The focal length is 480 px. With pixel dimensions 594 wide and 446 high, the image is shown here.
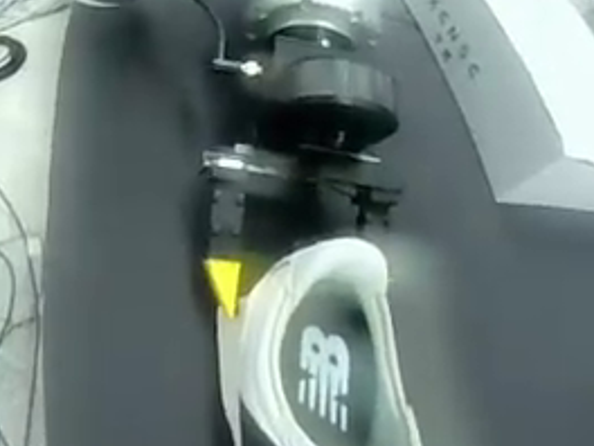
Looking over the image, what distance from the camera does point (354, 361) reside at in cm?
26.4

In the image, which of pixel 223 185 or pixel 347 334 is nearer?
pixel 347 334

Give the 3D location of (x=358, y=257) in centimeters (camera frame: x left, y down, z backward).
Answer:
(-3.0, 1.6, -23.0)

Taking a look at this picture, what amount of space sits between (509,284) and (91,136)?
38.5 cm

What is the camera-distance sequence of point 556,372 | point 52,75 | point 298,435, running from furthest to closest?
point 52,75
point 556,372
point 298,435

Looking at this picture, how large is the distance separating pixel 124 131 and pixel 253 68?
0.11 metres

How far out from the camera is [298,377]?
0.27 meters

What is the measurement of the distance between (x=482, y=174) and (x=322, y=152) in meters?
0.24

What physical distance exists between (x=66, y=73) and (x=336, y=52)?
0.22m

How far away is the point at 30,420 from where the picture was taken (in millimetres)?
776

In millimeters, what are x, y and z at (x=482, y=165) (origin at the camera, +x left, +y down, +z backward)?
(-195, -65, -471)

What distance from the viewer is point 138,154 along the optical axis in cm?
33.6

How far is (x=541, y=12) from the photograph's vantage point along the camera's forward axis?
0.51 m

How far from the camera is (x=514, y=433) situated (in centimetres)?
36.0

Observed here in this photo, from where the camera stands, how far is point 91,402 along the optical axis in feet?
0.83

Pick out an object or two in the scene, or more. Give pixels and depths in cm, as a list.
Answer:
- shoe [325,370]: 26.6 cm

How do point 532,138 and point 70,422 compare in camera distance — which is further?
point 532,138

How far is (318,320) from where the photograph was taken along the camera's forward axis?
0.28 metres
